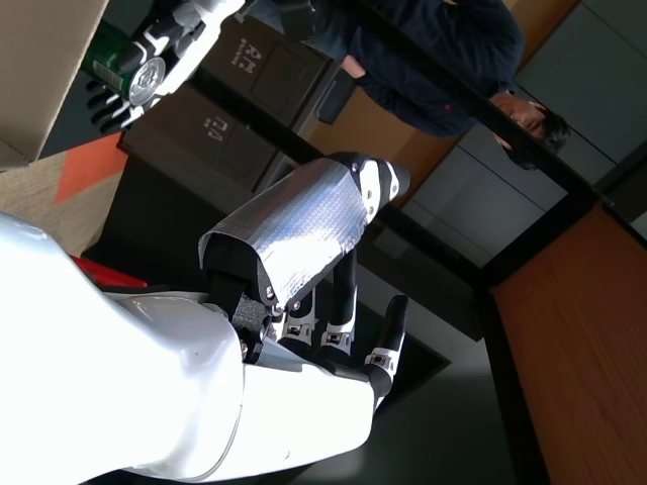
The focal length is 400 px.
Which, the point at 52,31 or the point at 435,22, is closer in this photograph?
the point at 52,31

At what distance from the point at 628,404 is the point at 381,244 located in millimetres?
2025

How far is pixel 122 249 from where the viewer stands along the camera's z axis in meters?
3.258

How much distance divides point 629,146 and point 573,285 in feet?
5.382

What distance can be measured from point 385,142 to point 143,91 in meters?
1.946

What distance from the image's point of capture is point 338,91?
1878 millimetres

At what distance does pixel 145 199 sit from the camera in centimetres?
297.6

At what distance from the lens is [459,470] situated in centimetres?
302.4

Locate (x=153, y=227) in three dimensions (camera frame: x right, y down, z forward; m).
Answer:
(-1.348, -0.136, 3.085)

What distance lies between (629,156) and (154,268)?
10.630 ft

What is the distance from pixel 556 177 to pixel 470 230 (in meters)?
1.612

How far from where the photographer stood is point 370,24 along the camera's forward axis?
0.684 metres

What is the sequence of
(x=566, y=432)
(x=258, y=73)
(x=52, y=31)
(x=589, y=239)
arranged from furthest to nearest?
(x=258, y=73) > (x=589, y=239) > (x=566, y=432) > (x=52, y=31)

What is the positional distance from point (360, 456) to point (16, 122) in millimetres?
3437

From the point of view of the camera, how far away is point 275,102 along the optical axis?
1.898 meters

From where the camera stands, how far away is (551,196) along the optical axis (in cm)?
210.8

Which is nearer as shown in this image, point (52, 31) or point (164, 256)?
point (52, 31)

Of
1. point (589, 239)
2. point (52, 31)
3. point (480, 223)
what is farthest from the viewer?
point (480, 223)

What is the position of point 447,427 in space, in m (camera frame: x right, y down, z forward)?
(0.870, 1.311, 2.823)

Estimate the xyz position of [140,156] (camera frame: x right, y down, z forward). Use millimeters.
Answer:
(-1066, -512, 2262)

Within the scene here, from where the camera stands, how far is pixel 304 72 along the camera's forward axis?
1.794 metres

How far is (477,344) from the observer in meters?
2.399

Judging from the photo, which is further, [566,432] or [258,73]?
[258,73]
